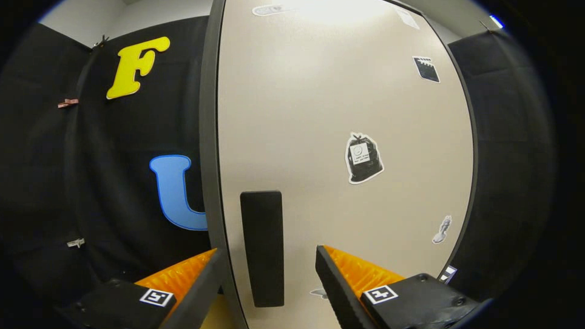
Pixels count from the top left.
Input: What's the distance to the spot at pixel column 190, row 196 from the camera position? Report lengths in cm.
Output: 57.2 centimetres
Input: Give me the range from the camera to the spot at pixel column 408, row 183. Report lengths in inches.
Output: 8.4 inches
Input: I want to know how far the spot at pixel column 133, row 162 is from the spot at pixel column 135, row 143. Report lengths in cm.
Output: 7.6 centimetres
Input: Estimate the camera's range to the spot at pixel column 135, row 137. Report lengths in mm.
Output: 517 millimetres
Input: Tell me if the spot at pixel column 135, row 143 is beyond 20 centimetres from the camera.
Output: yes
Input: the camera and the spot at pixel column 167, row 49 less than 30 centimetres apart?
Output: no
